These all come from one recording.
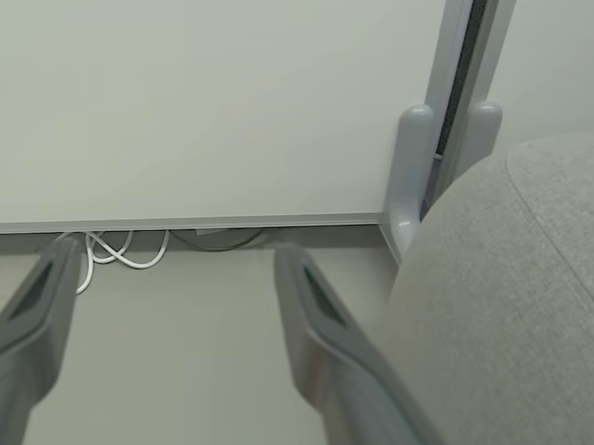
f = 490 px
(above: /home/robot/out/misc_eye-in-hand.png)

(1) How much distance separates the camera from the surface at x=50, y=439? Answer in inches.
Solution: 19.4 inches
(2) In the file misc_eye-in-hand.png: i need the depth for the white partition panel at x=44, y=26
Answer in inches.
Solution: 20.4 inches
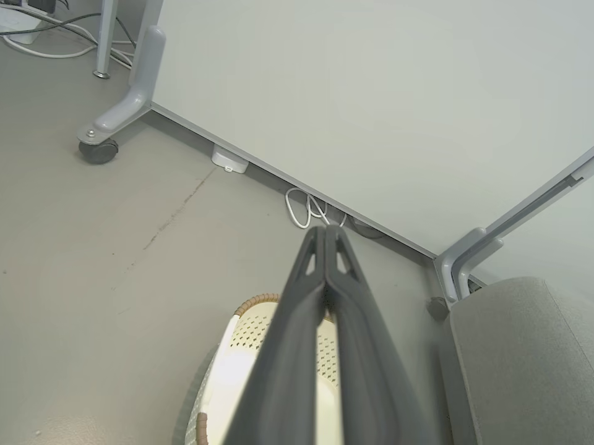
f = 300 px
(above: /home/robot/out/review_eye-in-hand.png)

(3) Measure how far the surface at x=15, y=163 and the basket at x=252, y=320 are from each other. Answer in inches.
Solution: 20.5 inches
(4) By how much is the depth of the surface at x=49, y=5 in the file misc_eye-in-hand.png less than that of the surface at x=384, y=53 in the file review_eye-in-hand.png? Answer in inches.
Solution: 3.1 inches
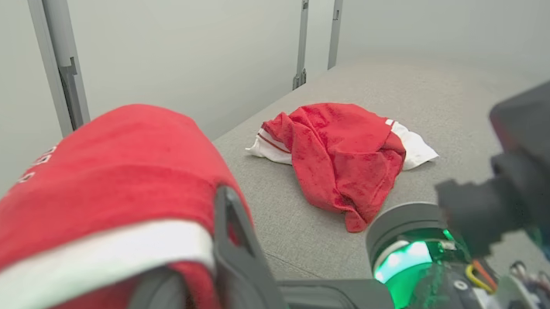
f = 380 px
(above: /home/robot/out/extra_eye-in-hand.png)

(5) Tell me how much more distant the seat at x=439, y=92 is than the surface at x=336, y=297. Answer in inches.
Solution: 31.3 inches
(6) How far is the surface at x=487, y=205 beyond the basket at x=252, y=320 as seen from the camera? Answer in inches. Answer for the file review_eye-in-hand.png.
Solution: 11.4 inches
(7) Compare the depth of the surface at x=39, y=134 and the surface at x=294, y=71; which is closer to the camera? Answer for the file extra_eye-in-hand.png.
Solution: the surface at x=39, y=134
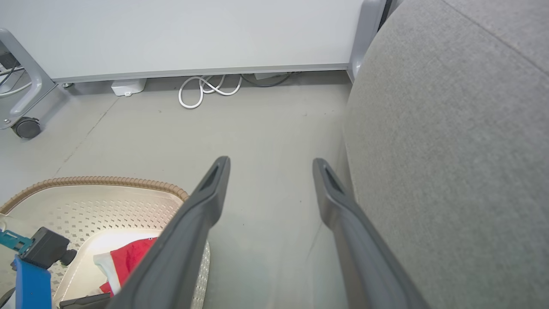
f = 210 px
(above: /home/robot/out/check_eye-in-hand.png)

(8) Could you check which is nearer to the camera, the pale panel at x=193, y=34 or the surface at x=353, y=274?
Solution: the surface at x=353, y=274
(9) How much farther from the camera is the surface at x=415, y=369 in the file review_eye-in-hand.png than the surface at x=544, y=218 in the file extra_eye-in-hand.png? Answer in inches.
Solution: 24.4 inches
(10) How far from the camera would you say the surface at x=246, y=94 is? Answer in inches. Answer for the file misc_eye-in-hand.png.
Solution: 23.9 inches
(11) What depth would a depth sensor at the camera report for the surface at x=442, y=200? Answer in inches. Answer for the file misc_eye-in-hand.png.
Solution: 16.2 inches
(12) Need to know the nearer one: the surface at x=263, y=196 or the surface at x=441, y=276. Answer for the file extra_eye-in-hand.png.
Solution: the surface at x=441, y=276
